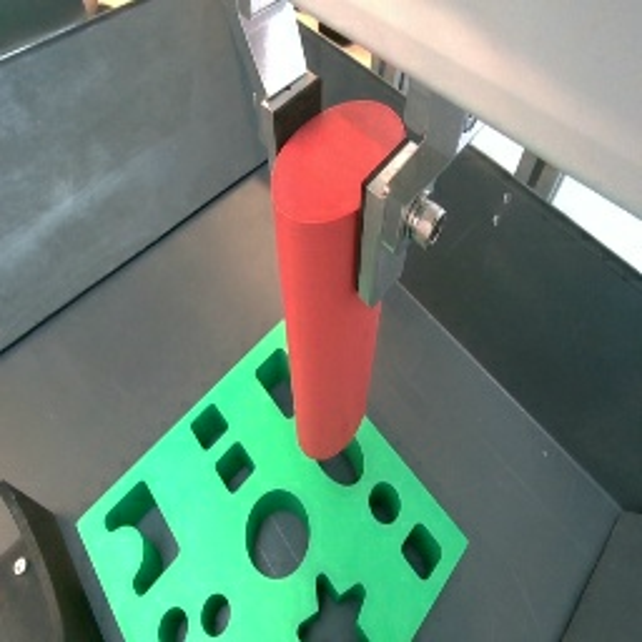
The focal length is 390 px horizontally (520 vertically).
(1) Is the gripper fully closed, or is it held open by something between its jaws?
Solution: Held open by an object
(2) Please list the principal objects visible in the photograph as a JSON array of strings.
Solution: ["red peg", "green board with shaped holes", "metal gripper jaws", "dark grey bin"]
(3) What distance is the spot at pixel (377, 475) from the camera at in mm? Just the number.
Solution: 345
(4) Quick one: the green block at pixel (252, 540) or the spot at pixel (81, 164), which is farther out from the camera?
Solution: spot at pixel (81, 164)
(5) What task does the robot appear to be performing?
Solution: Inserting a peg into a hole
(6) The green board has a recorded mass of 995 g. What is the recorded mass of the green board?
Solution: 995 g
